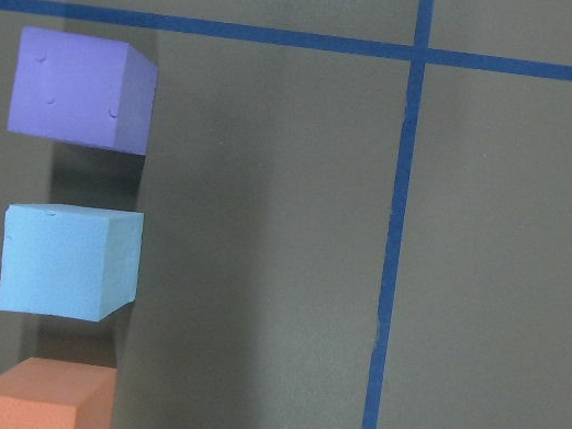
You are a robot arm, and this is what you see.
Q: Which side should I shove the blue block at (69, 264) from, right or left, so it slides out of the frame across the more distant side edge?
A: Left
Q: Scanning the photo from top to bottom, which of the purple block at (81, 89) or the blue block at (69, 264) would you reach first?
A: The purple block
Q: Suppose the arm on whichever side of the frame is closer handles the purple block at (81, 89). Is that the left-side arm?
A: Yes
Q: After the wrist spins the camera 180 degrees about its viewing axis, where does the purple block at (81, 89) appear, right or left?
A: Right
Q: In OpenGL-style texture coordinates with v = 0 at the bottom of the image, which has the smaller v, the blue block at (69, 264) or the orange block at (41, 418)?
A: The orange block
